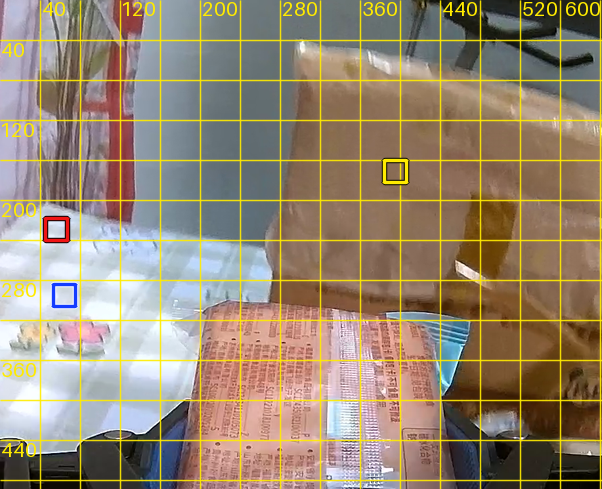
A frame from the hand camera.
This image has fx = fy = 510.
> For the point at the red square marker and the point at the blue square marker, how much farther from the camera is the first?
Approximately 12.7 centimeters.
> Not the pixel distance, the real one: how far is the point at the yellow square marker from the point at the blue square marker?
Approximately 31.1 centimeters.
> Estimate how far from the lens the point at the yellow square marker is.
Approximately 27.3 centimeters.
